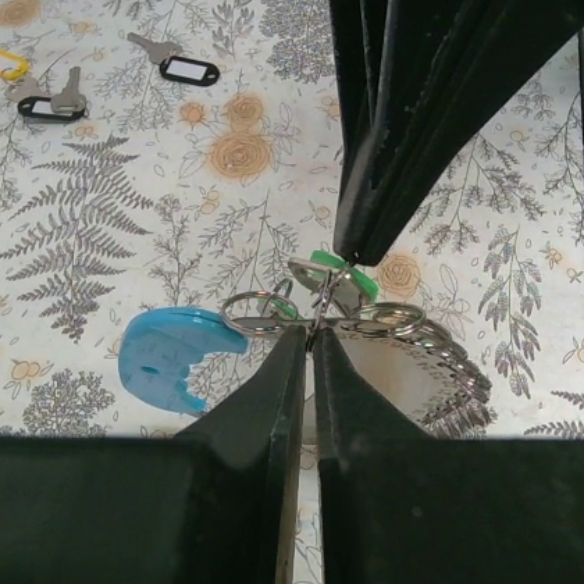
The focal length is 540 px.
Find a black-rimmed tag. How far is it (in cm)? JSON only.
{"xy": [182, 70], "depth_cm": 41.5}
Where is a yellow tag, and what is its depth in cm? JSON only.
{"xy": [0, 63], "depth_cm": 43.0}
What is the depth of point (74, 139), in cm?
39.1
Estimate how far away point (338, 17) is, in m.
0.14
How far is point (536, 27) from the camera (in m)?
0.10
